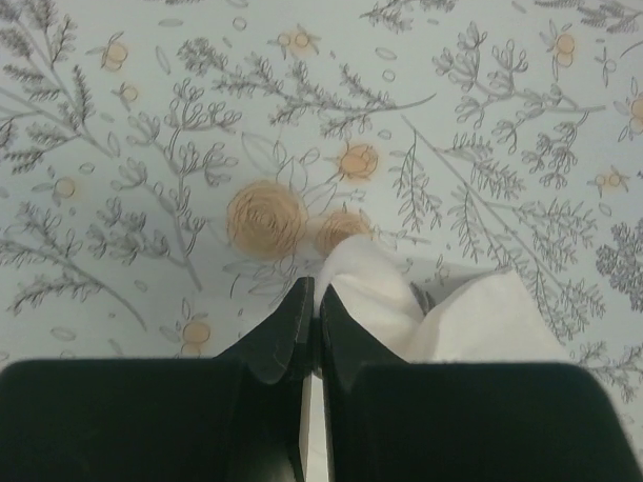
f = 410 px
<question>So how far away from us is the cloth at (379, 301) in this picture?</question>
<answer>Approximately 7.6 inches</answer>
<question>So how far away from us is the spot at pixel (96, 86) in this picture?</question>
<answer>Approximately 7.7 inches</answer>
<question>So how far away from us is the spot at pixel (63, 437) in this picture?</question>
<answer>Approximately 1.2 inches</answer>
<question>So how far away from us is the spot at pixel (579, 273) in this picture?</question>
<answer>Approximately 9.0 inches</answer>
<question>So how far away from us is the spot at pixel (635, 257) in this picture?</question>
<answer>Approximately 9.2 inches</answer>
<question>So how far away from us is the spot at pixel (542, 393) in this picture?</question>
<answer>Approximately 1.2 inches</answer>
